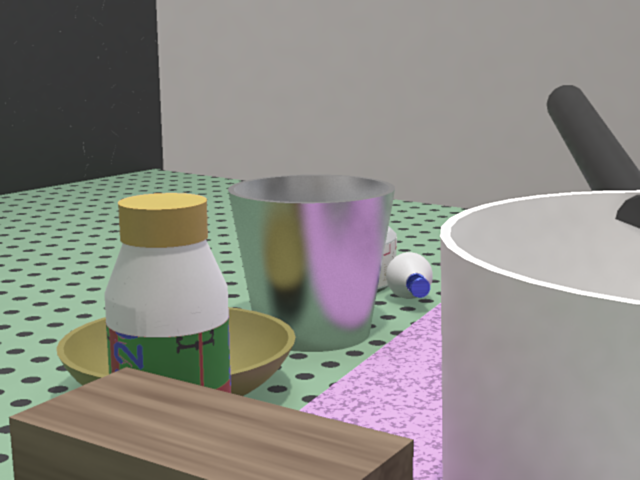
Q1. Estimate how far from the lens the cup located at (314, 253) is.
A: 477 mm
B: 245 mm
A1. A: 477 mm

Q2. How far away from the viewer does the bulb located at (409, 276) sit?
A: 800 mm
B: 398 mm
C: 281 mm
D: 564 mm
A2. D: 564 mm

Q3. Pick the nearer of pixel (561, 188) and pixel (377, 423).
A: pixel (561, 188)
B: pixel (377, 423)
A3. B: pixel (377, 423)

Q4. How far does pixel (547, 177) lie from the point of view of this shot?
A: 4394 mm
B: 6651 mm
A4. A: 4394 mm

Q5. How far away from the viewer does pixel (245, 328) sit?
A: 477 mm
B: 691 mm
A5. A: 477 mm

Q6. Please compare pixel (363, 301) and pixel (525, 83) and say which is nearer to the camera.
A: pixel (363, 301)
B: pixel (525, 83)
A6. A: pixel (363, 301)

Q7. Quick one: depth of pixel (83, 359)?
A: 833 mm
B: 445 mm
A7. B: 445 mm

